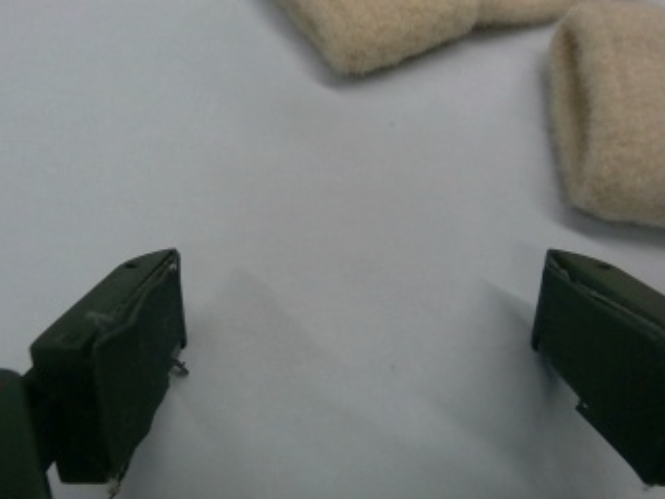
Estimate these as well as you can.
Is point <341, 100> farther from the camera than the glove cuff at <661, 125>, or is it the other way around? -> Point <341, 100>.
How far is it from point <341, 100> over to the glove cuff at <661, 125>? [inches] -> Roughly 3.3 in.
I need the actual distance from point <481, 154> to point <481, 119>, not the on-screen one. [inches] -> Roughly 0.5 in.
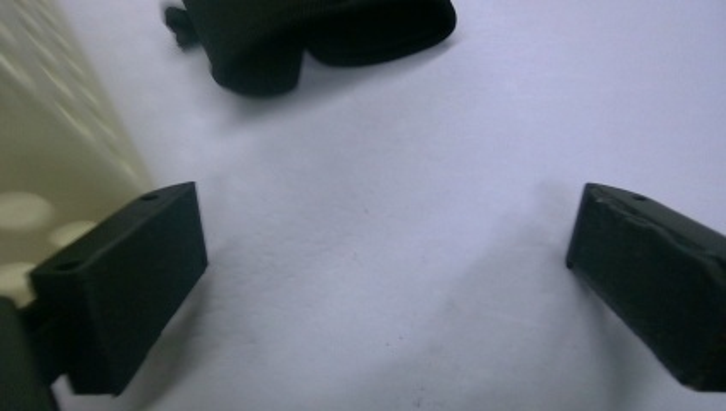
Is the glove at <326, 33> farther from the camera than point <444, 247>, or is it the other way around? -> The glove at <326, 33>.
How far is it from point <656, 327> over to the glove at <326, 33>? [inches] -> Roughly 5.0 in.
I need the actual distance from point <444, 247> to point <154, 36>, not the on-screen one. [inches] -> Roughly 5.4 in.
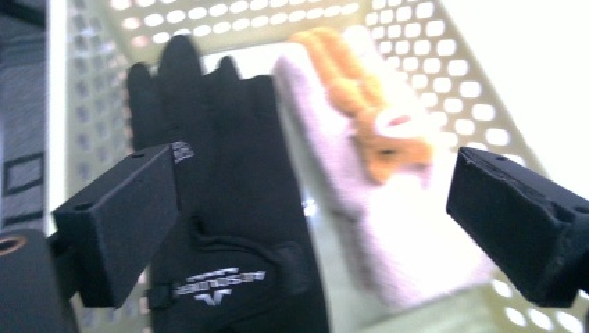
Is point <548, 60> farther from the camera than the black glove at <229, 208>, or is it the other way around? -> Point <548, 60>.
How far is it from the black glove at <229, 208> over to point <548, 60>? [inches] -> Roughly 12.3 in.
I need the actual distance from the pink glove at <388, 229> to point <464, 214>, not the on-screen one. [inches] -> Roughly 2.9 in.
